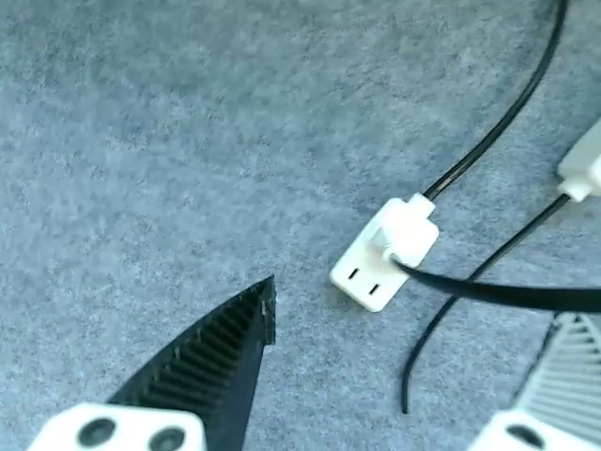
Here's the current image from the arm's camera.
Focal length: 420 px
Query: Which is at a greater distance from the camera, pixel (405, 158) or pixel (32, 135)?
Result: Pixel (32, 135)
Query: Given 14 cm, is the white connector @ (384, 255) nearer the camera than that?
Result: No
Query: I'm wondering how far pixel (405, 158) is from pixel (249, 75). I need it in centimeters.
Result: About 9.0 cm
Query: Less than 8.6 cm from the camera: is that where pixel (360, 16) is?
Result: No
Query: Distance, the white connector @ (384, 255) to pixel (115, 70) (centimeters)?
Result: About 17.7 cm
